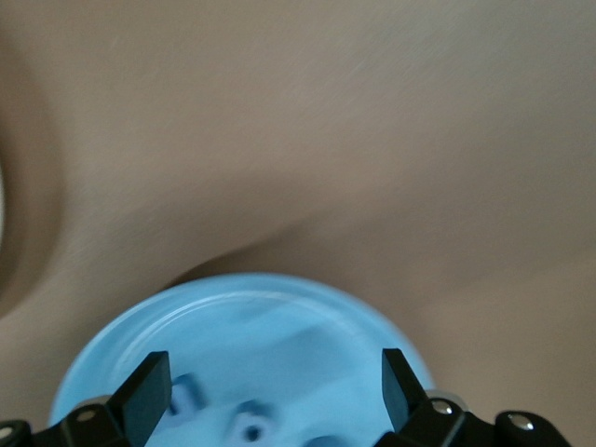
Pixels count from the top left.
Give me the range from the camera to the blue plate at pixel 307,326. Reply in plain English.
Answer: In this image, the depth of the blue plate at pixel 307,326 is roughly 7.7 inches.
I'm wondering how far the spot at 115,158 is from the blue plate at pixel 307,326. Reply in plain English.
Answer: The spot at 115,158 lies at a distance from the blue plate at pixel 307,326 of about 5.2 inches.
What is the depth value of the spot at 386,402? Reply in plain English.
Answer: The spot at 386,402 has a depth from the camera of 5.5 inches.
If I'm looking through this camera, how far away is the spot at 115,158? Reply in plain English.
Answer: The z-distance from the camera to the spot at 115,158 is 7.0 inches.
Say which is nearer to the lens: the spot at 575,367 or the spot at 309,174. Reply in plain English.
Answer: In this photo, of the spot at 575,367 and the spot at 309,174, the one closer to the camera is the spot at 309,174.
